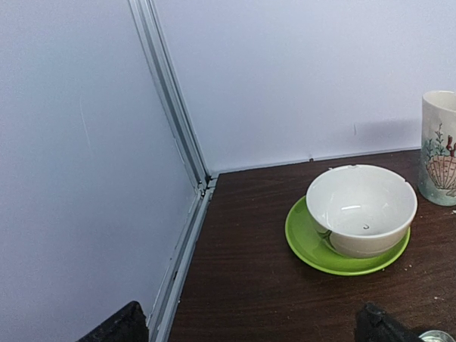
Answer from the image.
Does the green saucer at (306, 243) have to be pushed rightward to align with the gripper, assuming the gripper remains in place? Reply YES or NO.
=> NO.
From the gripper's fingertips, is the white bowl at (361, 205) at most 100 millimeters away in a straight line? Reply YES or NO.
=> NO.
moving the gripper 70 millimeters forward: do the fingertips end up past the green saucer at (306, 243)? Reply YES or NO.
=> NO.
